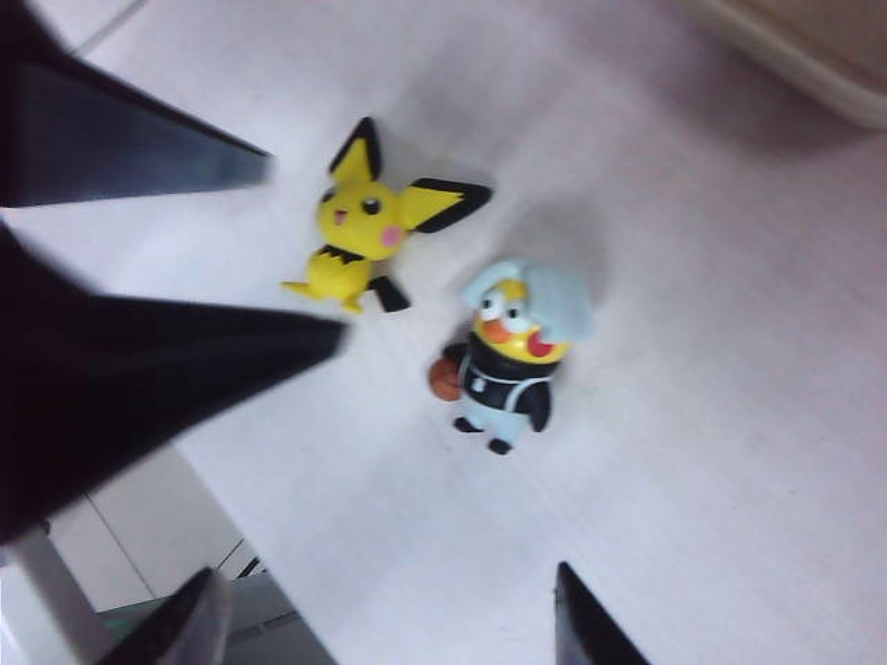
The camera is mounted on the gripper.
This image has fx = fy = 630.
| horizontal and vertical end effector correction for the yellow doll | 2.4 cm to the left; 0.1 cm up |
